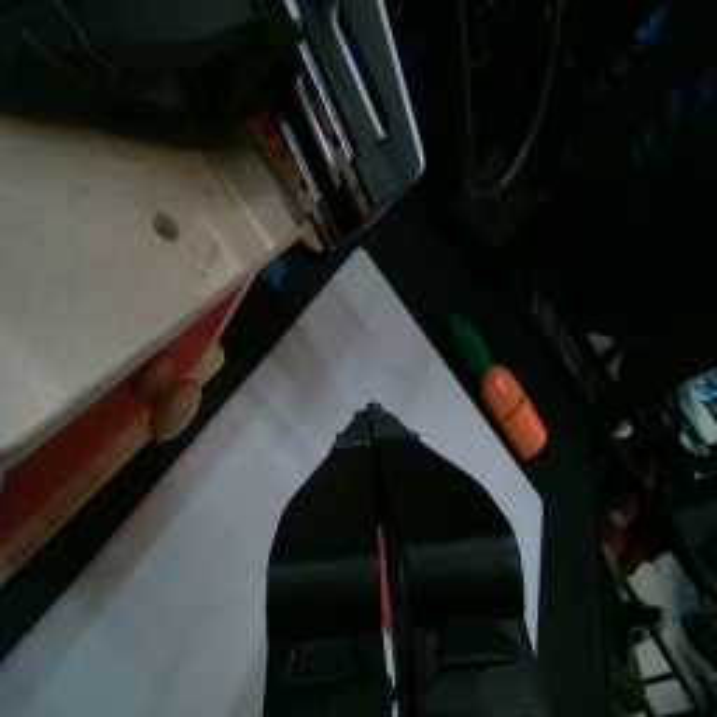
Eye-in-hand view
**Guess how far the box seen at (113, 267) is from the lens. Answer in centimeters.**
12.2

**What's the camera depth reading for the surface at (256, 161) (centimeters)?**
18.4

**depth from camera for the surface at (256, 278)
Answer in centimeters.**
31.1

**Compared with the surface at (281, 141), is the surface at (161, 147) farther from the camera?**
no

**In the actual world, the surface at (21, 499) is how far from the box seen at (113, 267) (centimeters)?**
8.1

**Please tell me the depth of the surface at (320, 177) as seen from the camera. Answer in centimeters.**
18.9

**For my depth test, please say which of the surface at (21, 499) and the surface at (225, 368) is the farther object.**
surface at (225, 368)

